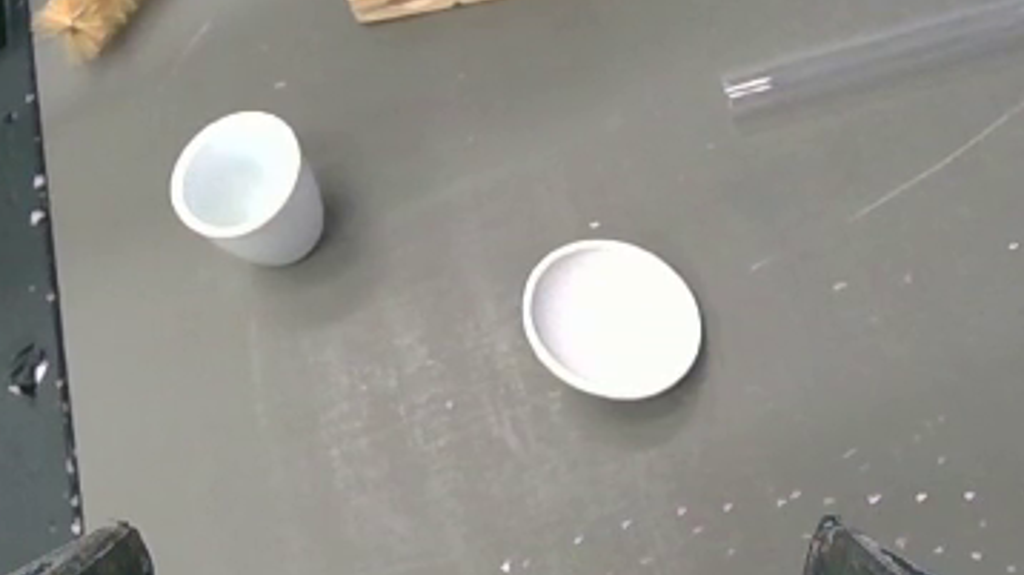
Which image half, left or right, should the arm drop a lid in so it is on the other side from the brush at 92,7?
right

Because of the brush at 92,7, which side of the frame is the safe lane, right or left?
right

